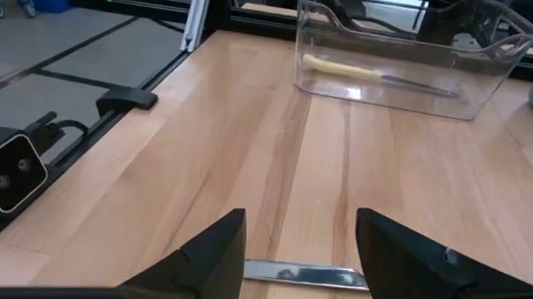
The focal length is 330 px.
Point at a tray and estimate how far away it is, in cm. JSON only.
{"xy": [416, 56], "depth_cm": 34.7}
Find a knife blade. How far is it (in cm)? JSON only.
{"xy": [303, 274], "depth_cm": 21.0}
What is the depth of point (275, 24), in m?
0.534
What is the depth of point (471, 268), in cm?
6.5
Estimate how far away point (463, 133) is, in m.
0.362
